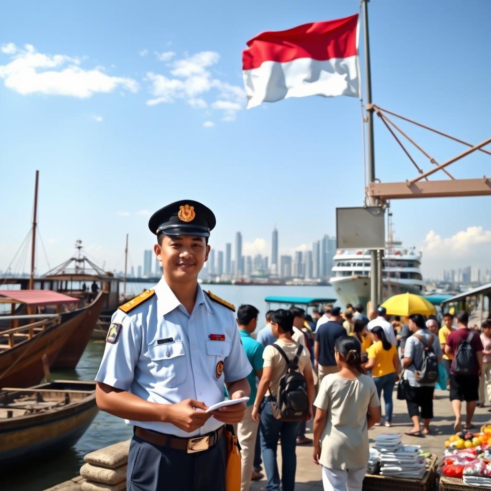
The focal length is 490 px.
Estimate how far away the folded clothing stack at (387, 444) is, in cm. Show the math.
Opposite edges: (373, 444), (402, 444)
Actual size ~ 28.1 cm
Size in the image = 402 - 373 = 29 px
Depth = focal length * actual size / size in the image = 490 * 28.1 / 29 = 474.8 cm
